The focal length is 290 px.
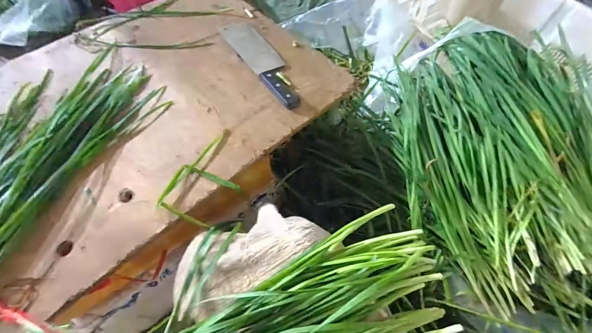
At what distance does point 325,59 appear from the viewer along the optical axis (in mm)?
577

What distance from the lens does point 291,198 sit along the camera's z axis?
65.8 centimetres

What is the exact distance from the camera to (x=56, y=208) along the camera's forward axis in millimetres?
411

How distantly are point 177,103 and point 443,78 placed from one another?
0.502 m

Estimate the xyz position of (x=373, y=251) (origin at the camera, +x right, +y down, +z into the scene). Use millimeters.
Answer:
(88, 96, 324)

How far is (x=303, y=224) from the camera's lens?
1.216 ft

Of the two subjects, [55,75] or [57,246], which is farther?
[55,75]

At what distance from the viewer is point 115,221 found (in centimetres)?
40.9

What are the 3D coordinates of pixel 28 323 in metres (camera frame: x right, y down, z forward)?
(-0.313, 0.184, 0.335)

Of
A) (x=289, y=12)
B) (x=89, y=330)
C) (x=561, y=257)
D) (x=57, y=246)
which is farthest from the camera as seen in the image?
(x=289, y=12)

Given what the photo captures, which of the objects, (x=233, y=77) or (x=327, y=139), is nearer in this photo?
(x=233, y=77)

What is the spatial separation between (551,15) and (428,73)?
0.595 meters

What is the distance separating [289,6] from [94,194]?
1.256m

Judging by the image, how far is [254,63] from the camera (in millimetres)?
562

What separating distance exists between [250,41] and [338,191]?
14.66 inches

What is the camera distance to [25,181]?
42.1cm

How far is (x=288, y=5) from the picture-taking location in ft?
4.454

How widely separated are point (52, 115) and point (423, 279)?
61.7 centimetres

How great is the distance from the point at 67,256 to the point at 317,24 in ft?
2.455

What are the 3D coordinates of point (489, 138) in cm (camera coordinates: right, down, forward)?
(33.1, -4.7, 48.9)

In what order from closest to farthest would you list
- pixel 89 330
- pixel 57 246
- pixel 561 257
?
pixel 57 246 < pixel 561 257 < pixel 89 330

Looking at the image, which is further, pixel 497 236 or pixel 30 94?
pixel 30 94

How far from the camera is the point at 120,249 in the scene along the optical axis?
1.282 feet
